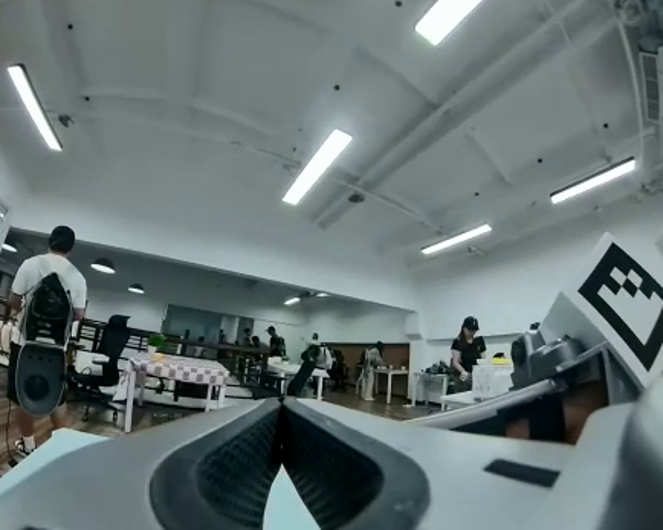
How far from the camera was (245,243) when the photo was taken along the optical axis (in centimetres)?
351.3

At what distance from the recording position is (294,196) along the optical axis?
2.628 metres

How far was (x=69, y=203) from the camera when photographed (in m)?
2.049

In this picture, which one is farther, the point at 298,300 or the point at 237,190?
the point at 298,300

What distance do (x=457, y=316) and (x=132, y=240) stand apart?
5.962 metres

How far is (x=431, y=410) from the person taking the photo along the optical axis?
3.924m

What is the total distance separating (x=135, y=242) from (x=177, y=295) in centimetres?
192.6

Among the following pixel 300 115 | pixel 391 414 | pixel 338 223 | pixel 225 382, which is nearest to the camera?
pixel 225 382

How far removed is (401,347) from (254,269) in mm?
3955

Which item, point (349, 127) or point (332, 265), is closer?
point (349, 127)

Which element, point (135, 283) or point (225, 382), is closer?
point (225, 382)

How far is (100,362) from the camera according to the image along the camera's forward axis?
1365 mm

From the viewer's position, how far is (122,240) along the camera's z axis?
96.53 inches

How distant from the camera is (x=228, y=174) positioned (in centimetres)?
331.3

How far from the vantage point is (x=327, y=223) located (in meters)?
4.250

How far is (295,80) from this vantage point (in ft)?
6.923

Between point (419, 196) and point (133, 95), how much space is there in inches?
164.32

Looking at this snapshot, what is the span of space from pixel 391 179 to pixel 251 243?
2.348 meters

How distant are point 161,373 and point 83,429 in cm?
89.3

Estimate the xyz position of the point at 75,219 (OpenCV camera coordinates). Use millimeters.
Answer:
(-3639, -811, 2078)

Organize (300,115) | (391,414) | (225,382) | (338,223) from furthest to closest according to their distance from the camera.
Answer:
(338,223) > (391,414) > (300,115) > (225,382)

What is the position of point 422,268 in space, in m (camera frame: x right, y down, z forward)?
(2.159, 0.052, 5.533)

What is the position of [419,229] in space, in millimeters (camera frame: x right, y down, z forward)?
(1669, -670, 4430)
